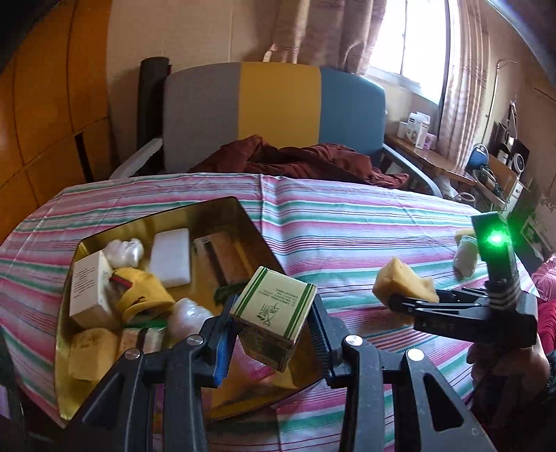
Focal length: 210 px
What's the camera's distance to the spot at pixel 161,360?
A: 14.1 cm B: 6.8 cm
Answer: B
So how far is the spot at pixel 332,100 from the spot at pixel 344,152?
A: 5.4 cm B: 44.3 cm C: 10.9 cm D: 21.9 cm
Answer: B
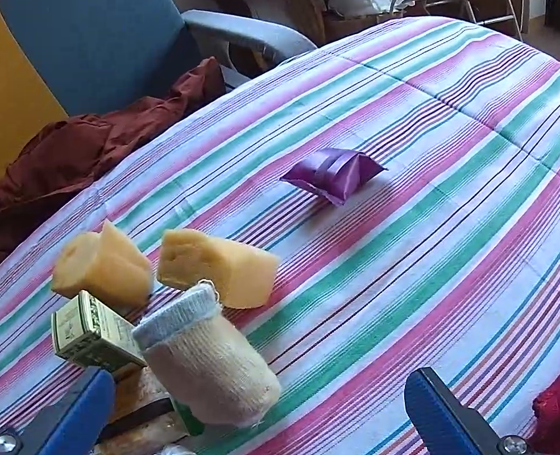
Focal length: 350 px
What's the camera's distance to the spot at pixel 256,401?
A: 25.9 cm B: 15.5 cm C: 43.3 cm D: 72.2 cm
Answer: B
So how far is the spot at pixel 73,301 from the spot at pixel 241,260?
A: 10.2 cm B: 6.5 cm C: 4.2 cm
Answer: A
